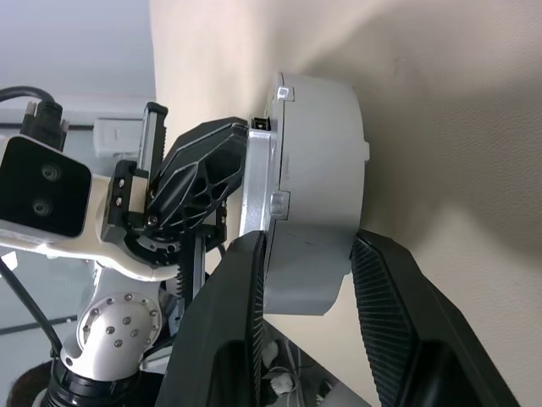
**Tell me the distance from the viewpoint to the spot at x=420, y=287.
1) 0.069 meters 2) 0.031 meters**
1

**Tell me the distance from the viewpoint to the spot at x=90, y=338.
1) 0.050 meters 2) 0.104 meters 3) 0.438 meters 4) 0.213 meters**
4

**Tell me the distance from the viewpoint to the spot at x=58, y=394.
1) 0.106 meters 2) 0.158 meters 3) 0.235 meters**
3

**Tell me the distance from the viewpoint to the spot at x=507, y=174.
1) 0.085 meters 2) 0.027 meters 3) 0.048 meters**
1

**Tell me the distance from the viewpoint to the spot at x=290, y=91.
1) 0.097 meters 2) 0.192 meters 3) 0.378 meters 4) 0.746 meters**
1

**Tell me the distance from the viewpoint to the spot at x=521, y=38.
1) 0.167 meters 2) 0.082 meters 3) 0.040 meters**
2

